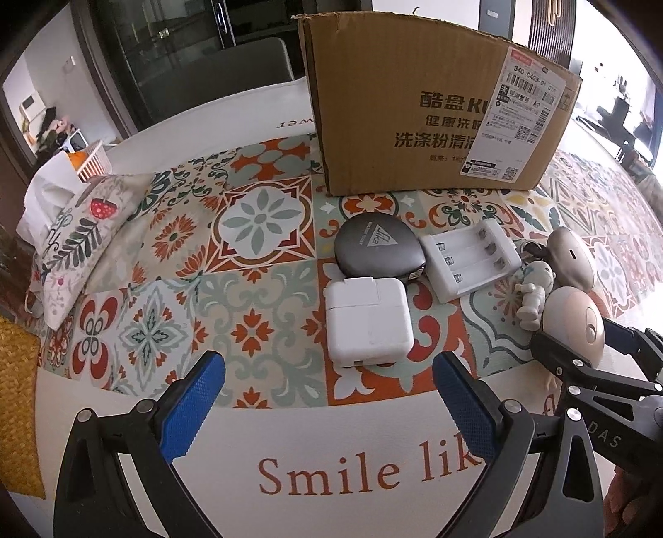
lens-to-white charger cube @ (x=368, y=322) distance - 0.129 m.
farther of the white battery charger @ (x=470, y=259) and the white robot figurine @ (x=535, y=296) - The white battery charger.
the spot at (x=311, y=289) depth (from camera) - 0.175 m.
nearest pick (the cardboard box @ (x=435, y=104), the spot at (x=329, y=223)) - The cardboard box @ (x=435, y=104).
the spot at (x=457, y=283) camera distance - 0.157 m.
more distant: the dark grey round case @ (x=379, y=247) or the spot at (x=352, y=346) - The dark grey round case @ (x=379, y=247).
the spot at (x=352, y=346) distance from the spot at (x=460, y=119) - 0.179 m.
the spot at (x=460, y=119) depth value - 0.145 m.
